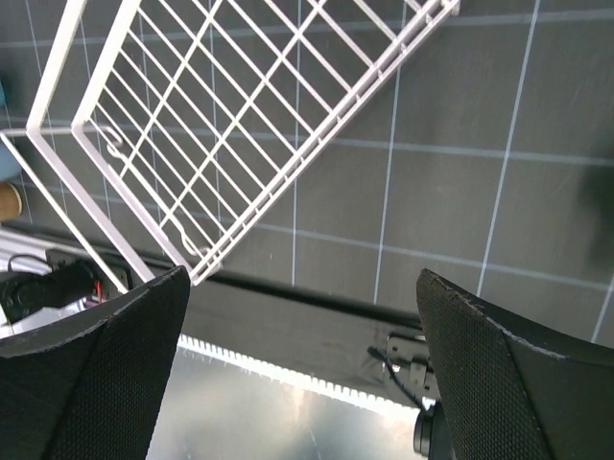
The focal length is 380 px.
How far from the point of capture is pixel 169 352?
0.424 ft

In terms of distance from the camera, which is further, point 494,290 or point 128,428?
point 494,290

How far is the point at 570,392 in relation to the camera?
6.3cm

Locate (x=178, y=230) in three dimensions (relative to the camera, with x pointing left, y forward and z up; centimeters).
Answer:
(18.1, 52.5, -0.1)

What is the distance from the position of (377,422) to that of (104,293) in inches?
18.70

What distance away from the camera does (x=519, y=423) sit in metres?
0.078

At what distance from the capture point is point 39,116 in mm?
416

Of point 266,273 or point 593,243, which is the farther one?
point 266,273

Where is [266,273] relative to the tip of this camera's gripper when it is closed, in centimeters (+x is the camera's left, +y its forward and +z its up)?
(5.1, 33.4, -3.8)

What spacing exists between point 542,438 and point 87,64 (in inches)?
24.24

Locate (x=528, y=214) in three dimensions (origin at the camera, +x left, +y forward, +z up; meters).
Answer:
(-0.201, 0.341, 0.014)

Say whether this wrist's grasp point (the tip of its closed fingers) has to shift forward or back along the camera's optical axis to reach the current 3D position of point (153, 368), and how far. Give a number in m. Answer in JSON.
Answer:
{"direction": "back", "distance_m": 0.033}

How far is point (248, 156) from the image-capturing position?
44.4 cm

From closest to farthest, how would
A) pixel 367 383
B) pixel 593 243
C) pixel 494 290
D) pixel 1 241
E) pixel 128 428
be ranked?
pixel 128 428 < pixel 593 243 < pixel 494 290 < pixel 367 383 < pixel 1 241

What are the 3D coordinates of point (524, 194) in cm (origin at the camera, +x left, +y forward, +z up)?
(-19.6, 33.8, 3.2)

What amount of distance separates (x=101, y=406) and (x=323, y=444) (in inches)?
20.14

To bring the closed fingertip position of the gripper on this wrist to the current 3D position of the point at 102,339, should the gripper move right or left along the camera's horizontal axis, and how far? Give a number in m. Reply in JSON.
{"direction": "left", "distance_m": 0.045}

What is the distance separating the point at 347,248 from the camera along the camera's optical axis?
1.399ft

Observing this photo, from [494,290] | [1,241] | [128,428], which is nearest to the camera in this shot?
[128,428]

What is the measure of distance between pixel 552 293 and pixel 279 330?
313mm

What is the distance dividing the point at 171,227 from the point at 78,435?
0.476 meters

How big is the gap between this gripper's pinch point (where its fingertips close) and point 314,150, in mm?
259

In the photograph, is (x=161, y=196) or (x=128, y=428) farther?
(x=161, y=196)

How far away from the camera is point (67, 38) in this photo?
32.0 cm

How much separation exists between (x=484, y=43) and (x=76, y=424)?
1.213 feet

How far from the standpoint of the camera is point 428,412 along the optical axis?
0.322 m

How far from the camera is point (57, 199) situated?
24.37 inches
